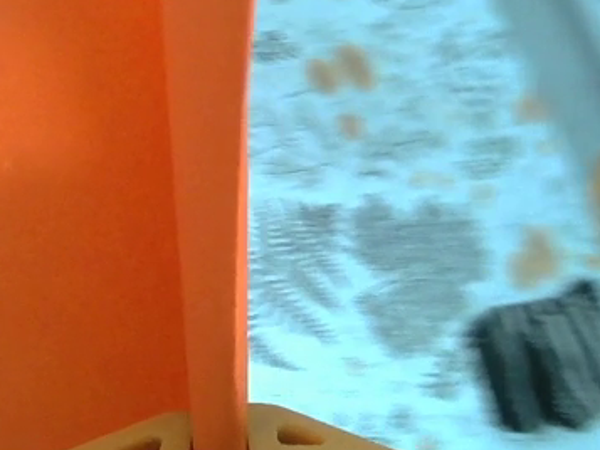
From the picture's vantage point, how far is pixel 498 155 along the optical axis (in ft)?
1.878

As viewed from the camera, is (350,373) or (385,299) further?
(385,299)

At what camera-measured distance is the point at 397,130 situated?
0.487 m

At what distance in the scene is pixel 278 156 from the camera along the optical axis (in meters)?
0.394

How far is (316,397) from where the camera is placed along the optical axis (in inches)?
13.97

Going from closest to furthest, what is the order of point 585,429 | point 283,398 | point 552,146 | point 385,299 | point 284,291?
point 283,398
point 284,291
point 385,299
point 585,429
point 552,146

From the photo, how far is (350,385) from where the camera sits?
374 millimetres

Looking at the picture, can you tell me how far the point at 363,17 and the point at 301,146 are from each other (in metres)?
0.154

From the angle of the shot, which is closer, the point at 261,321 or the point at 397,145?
the point at 261,321

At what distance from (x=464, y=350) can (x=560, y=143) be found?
0.970 feet

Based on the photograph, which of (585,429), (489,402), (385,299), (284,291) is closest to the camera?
(284,291)

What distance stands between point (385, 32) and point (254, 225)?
235 mm

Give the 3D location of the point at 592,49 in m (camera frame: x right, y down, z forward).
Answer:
(0.283, -0.173, 0.682)

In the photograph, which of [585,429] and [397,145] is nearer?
[397,145]

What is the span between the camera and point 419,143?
1.639 feet

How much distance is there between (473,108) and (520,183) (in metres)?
0.074

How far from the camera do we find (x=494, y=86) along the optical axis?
2.004 ft

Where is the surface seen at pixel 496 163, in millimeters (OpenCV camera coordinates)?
(159, -51, 566)

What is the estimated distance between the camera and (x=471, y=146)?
0.548 meters

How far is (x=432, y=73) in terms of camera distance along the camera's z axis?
0.548 meters

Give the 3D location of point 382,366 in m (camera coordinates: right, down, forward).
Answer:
(0.046, 0.081, 0.395)

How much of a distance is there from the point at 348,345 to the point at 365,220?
85mm

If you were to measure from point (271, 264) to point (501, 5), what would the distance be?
457mm
